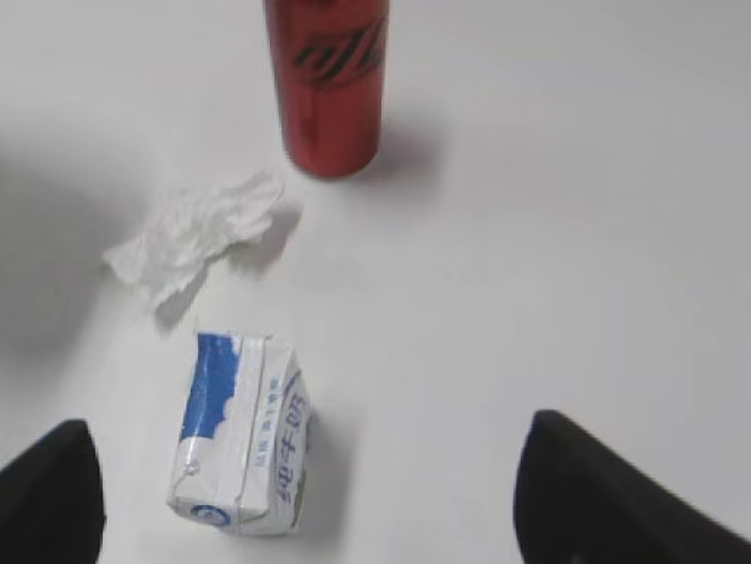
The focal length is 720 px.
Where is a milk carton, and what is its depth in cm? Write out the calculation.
Location: (238, 476)
Opposite edges: (229, 532), (264, 337)
Apparent size = sqrt((264 - 229)^2 + (532 - 337)^2) = 198 px
True size: about 7.0 cm
Distance from the camera = focal length * true size / apparent size = 720 * 7.0 / 198 = 25.5 cm
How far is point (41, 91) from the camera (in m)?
0.431
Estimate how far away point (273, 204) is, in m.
0.368
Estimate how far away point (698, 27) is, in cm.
43.5
